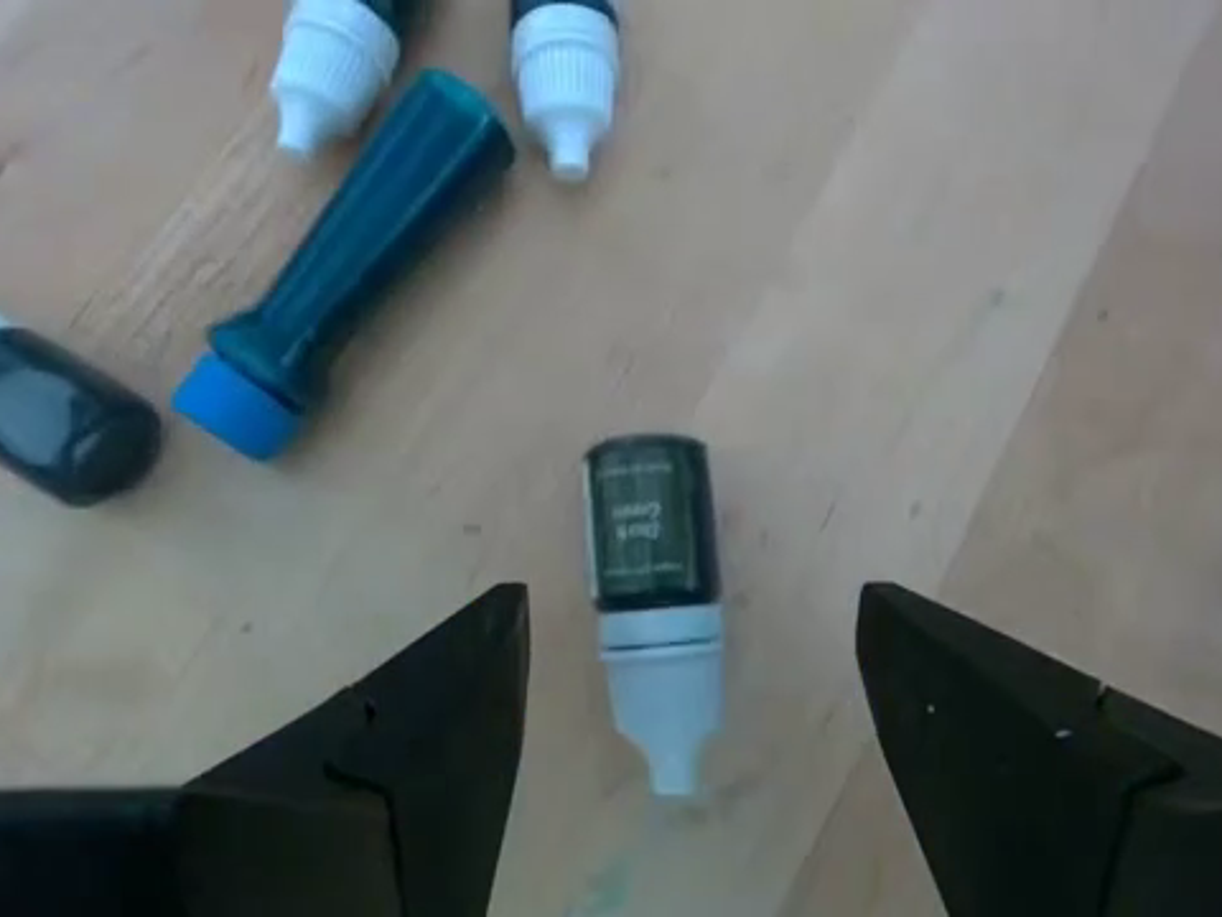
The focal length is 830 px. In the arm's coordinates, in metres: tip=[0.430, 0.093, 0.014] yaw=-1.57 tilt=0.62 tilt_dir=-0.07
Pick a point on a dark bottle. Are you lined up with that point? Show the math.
Dark bottle: at (650, 566)
Spot straight below the gripper: (686, 614)
Gap right in the picture: about -0.005 m
Gap up in the picture: about 0.007 m
Picture right, in the arm's axes = (cos(yaw), sin(yaw)) = (cos(-1.57), sin(-1.57)) = (0.001, -1.000)
Picture up, in the arm's axes = (-sin(yaw), cos(yaw)) = (1.000, 0.001)
Move = gap right * picture right + gap up * picture up = -0.005 * (0.001, -1.000) + 0.007 * (1.000, 0.001) = (0.007, 0.005) m
New position = tip + move = (0.430, 0.093) + (0.007, 0.005) = (0.437, 0.098) m
Length of the move = sqrt(0.007^2 + 0.005^2) = 0.009 m
Lined up (within 0.02 m)? 0.009 < 0.02, so yes
